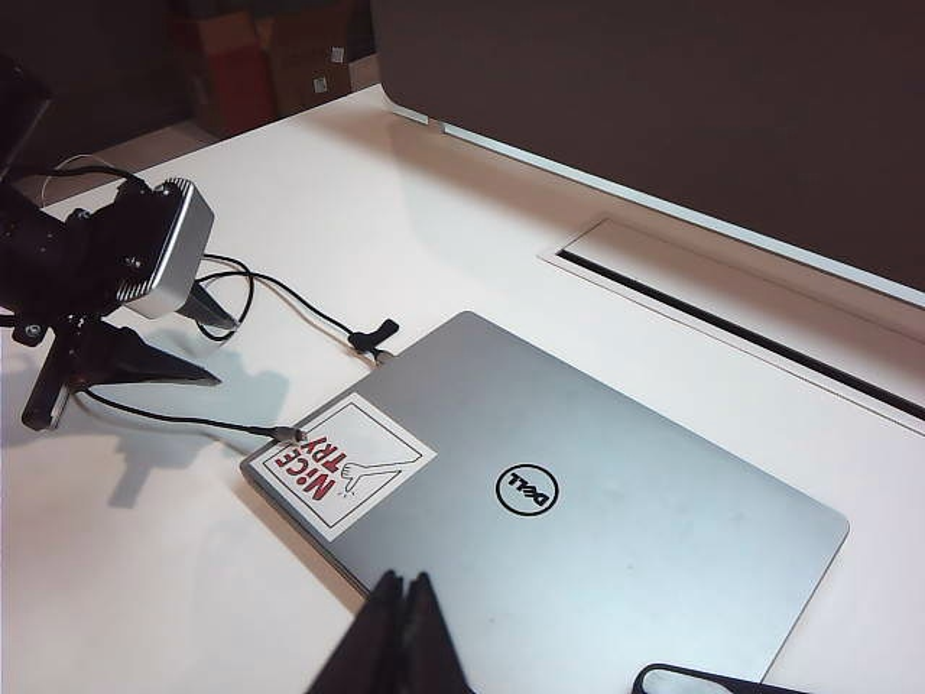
Prompt: Measure the sideways offset of the white sticker at (357, 456) from the jaws. I need it in centimeters. Roughly is fine.
Response: 7 cm left

Prompt: Is the silver laptop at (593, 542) to your left, gripper-wise? Reply YES or NO.
Response: NO

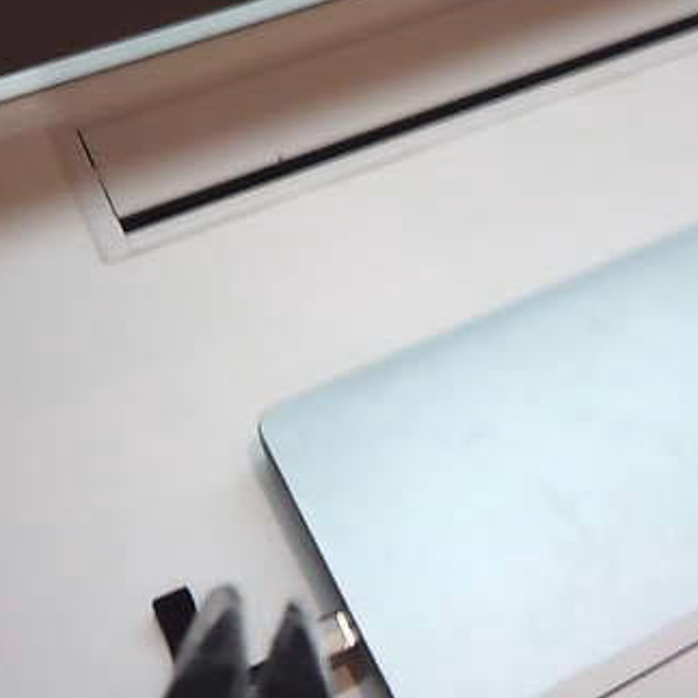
Prompt: Measure the sideways offset of the silver Dell laptop from the jaws. I need it in centimeters. Roughly is fine.
Response: 12 cm right

